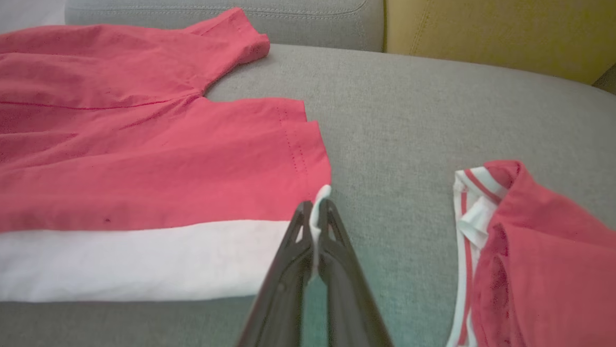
In the comparison between the yellow cushion near (x=502, y=19) and the point at (x=342, y=96), the closer to the camera is the point at (x=342, y=96).
The camera depth at the point at (x=72, y=307) is 0.139 metres.
As the crow flies, the point at (x=342, y=96) to the yellow cushion near (x=502, y=19) is 0.242 metres.
